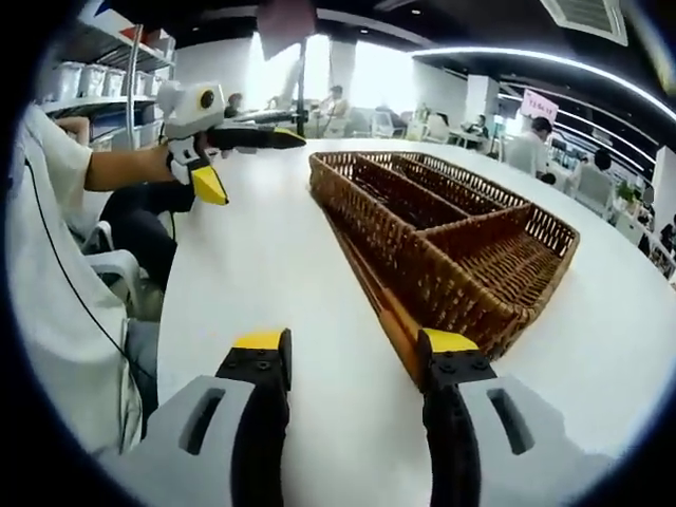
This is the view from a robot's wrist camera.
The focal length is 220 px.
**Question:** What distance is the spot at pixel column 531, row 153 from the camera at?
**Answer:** 51in

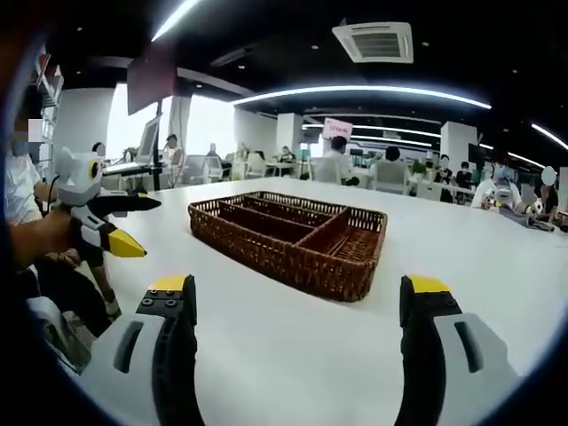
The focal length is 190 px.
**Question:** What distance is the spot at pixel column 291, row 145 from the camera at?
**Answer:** 193in

